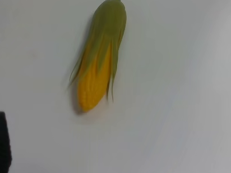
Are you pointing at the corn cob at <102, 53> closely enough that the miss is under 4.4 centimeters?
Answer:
No.
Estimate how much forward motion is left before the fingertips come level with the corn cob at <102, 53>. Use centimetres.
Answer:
Roughly 29.6 centimeters.
